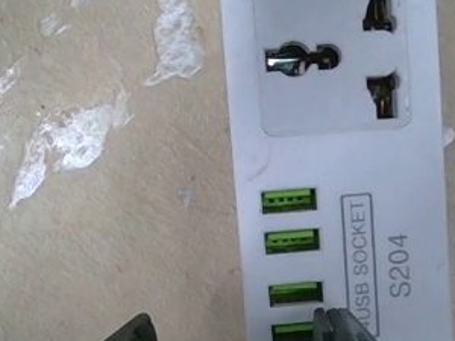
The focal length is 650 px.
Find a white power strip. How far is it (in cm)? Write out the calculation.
Position in the image: (328, 20)
Edge pixels: (234, 168), (442, 154)
Size in pixels = √((442 − 234)² + (168 − 154)²) = 208 px
Real size ≈ 4.8 cm
Distance from the camera = focal length × real size / size in pixels = 650 × 4.8 / 208 = 15.0 cm
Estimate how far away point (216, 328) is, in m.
0.182
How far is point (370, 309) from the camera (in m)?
0.151
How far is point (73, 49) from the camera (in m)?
0.173
